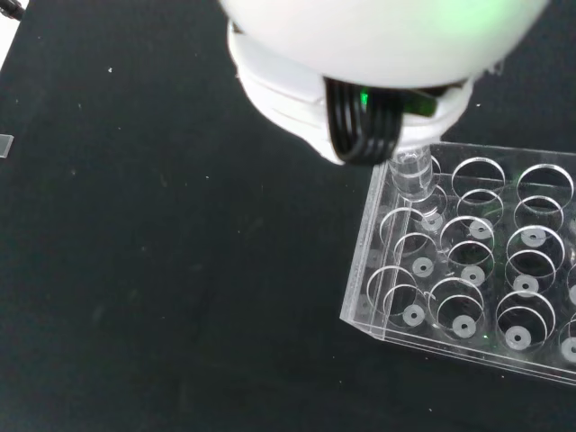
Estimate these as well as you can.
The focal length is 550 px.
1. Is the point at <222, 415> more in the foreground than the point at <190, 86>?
Yep
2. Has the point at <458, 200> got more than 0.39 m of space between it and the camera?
Nope
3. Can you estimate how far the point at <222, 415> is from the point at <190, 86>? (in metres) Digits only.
0.208
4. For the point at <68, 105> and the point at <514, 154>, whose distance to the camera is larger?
point at <68, 105>
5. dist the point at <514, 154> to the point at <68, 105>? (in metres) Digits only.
0.305
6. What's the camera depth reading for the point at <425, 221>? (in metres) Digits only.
0.283
